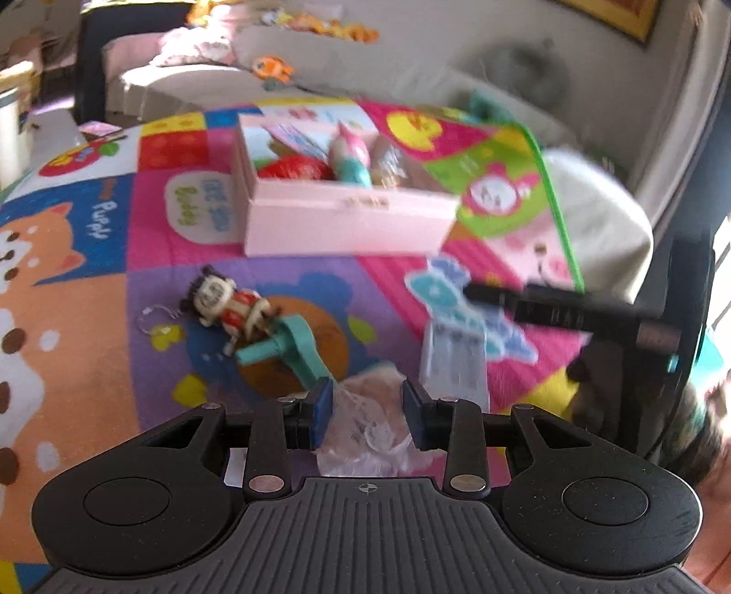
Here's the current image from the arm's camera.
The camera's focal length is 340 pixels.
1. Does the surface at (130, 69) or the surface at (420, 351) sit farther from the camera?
surface at (130, 69)
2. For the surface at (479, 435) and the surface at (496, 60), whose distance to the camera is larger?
surface at (496, 60)
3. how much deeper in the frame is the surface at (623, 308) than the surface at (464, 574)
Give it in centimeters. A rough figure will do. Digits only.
12
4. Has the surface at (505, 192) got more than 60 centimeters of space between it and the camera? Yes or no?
No.
